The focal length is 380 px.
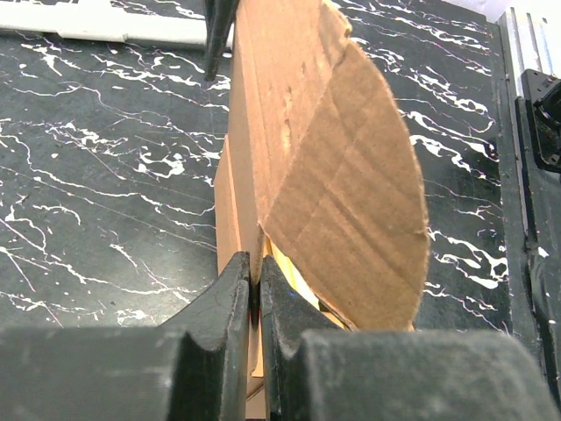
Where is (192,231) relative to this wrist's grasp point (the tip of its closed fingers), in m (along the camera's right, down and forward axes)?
(-0.061, -0.002, 0.155)

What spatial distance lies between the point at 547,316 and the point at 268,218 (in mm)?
357

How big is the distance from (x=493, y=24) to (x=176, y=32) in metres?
0.54

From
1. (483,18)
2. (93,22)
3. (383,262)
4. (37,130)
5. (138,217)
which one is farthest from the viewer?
(483,18)

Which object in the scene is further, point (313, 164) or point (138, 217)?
point (138, 217)

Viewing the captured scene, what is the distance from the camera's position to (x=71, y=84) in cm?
36.3

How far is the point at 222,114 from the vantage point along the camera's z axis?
38.6 centimetres

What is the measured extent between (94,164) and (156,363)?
0.33 m

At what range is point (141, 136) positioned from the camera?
0.35 m

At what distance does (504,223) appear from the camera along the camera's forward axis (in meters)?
0.39

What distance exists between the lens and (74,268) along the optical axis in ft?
0.87

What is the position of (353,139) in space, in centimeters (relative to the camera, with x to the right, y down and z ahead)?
(1.3, -1.3, 6.8)

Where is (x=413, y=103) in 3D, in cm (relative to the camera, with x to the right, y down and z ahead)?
(16.1, -12.9, 46.9)

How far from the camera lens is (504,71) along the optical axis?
1.858 feet

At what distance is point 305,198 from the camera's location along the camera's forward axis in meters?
0.08

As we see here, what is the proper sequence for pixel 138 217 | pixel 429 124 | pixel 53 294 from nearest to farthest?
pixel 53 294 < pixel 138 217 < pixel 429 124

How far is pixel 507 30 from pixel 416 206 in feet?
2.44

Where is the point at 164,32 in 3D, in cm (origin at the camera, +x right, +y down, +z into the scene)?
(-12.7, -19.5, 40.9)

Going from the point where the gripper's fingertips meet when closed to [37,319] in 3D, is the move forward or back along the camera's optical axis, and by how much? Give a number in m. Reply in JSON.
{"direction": "forward", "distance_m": 0.092}

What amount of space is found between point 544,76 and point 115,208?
60.9 cm

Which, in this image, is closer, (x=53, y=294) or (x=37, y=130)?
(x=53, y=294)

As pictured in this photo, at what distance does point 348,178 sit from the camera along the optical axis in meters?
0.07

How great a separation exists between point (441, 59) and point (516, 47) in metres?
0.17

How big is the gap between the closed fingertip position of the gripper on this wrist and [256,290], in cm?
2.4

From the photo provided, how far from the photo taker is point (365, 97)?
0.213 feet

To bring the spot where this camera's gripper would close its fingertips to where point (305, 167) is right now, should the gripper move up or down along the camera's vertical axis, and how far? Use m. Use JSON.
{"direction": "up", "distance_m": 0.028}

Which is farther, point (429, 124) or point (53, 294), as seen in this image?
point (429, 124)
